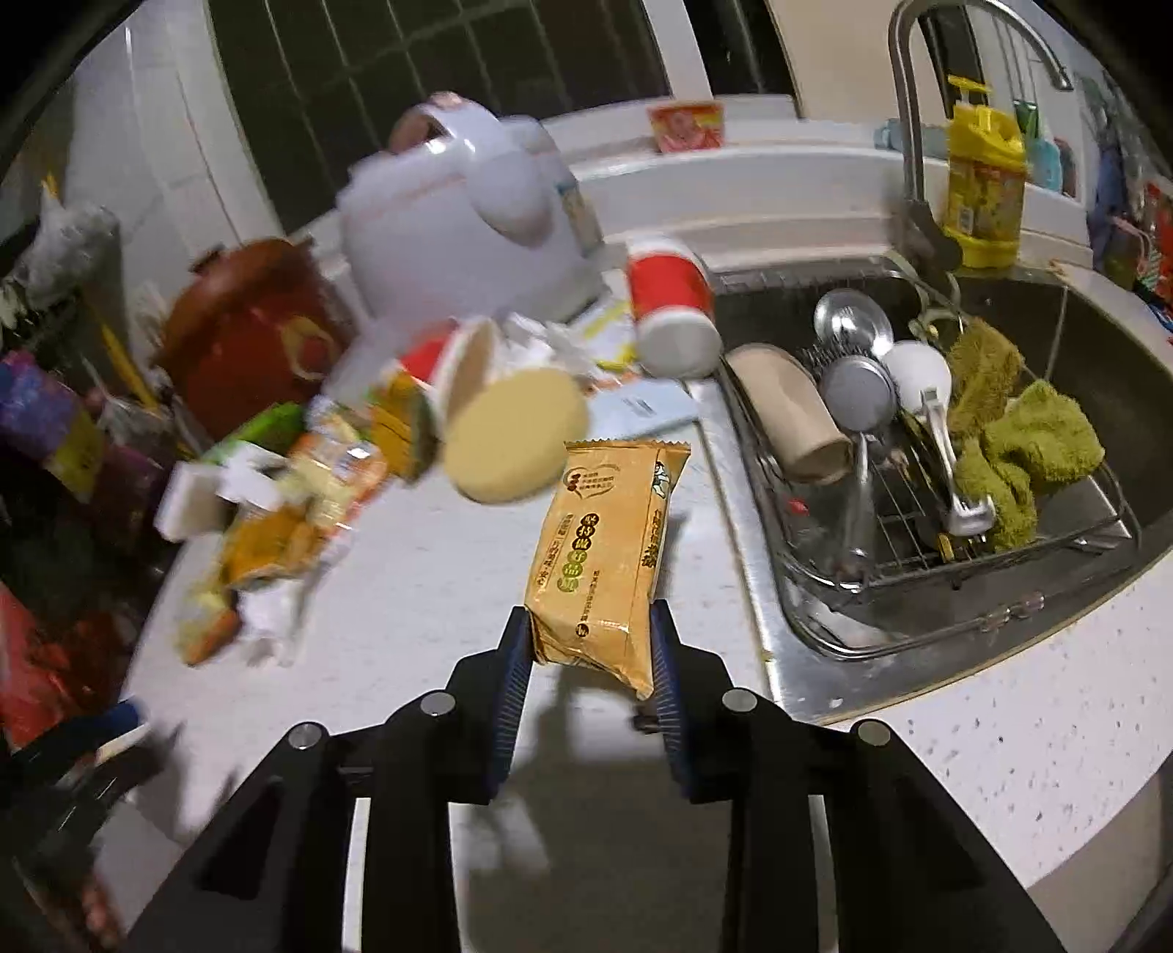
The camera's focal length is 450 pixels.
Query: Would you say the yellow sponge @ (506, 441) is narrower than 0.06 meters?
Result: No.
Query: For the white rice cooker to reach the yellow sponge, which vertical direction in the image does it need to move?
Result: Down.
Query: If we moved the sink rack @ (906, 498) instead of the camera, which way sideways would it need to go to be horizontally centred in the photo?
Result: Left.
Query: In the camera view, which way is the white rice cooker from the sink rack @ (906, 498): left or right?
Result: Left.
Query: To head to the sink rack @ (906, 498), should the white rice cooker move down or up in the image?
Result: Down.
